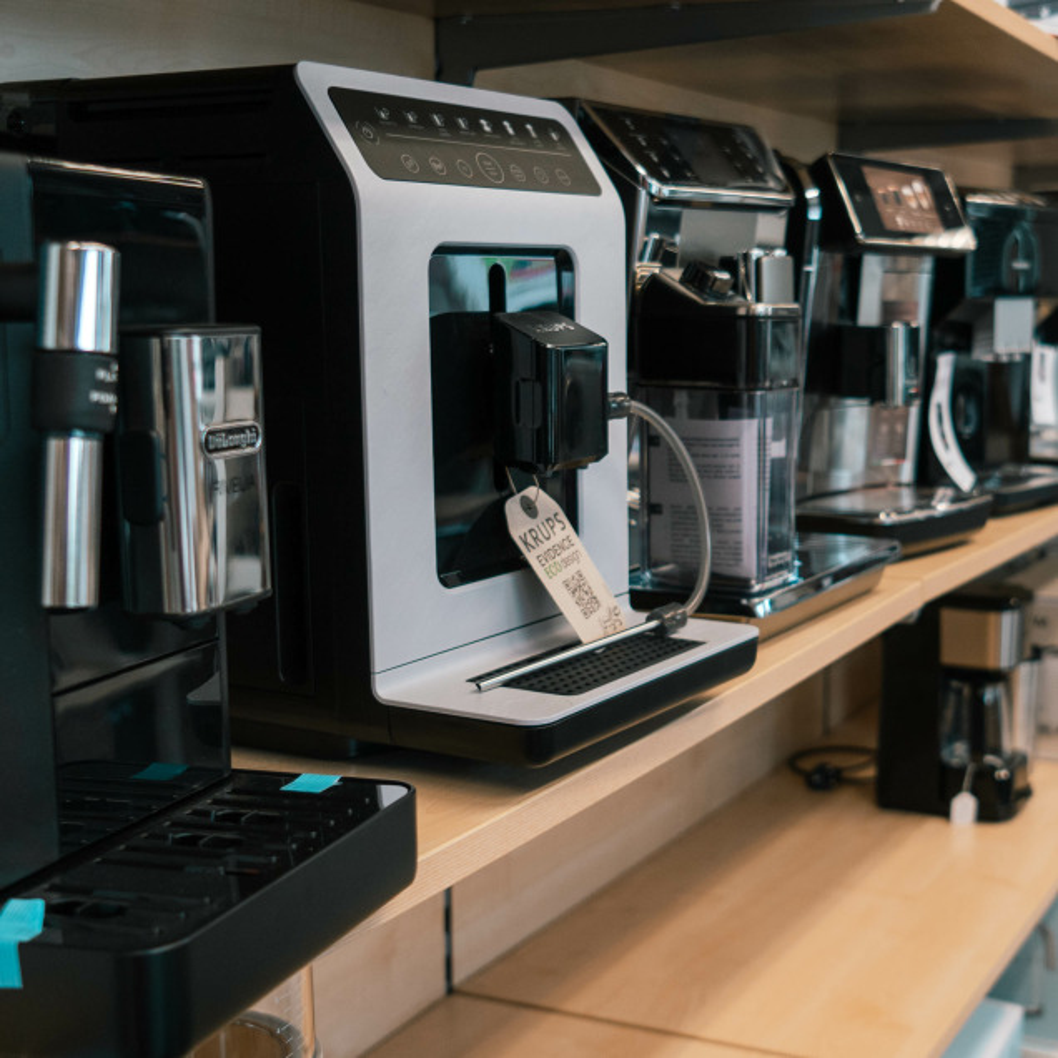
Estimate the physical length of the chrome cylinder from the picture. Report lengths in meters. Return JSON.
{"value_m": 0.15}
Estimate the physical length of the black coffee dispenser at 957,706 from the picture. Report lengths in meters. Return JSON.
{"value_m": 0.24}
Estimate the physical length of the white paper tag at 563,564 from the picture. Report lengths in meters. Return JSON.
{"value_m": 0.10}
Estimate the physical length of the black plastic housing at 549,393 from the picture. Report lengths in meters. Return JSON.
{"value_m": 0.09}
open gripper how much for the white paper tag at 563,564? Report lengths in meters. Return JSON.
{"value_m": 0.03}
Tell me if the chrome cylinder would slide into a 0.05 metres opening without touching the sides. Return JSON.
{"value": true}
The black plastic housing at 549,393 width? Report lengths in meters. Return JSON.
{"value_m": 0.06}
